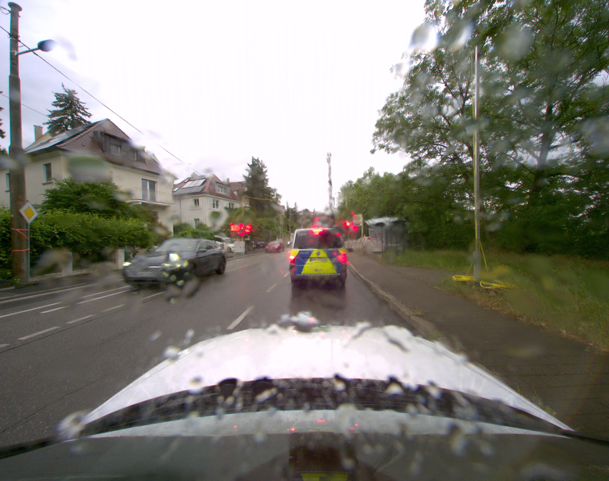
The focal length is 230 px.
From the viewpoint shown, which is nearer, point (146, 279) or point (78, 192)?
point (146, 279)

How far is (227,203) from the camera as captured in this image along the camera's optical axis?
39.0 meters

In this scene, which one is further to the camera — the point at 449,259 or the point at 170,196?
the point at 170,196

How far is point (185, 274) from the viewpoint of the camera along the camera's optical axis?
7.64m

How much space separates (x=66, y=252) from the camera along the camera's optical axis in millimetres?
9466

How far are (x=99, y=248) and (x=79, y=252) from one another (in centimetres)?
66

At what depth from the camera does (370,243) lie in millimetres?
22910

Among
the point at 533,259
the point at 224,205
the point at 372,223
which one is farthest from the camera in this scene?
the point at 224,205

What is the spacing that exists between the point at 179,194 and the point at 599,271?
42.2m

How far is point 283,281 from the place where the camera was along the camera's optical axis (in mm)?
8555

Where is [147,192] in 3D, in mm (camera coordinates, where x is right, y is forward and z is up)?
(-15764, 22344, 4464)

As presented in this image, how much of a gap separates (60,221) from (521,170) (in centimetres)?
2296

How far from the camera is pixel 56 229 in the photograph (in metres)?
8.97

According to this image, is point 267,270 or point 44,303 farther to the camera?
point 267,270

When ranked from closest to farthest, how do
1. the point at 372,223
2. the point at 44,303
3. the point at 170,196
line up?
the point at 44,303, the point at 372,223, the point at 170,196

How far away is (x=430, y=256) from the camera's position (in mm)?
12091

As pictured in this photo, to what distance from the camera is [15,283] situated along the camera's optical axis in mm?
7736

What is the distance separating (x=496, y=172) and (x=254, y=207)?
41.3m

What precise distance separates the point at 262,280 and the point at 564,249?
46.2ft

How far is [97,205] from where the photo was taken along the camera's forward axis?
13.8m

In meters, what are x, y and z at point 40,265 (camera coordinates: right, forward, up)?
(-10.38, 8.82, -0.99)

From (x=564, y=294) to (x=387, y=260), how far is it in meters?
8.52

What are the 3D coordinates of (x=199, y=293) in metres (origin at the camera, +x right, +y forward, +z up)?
(-3.25, 6.76, -1.58)
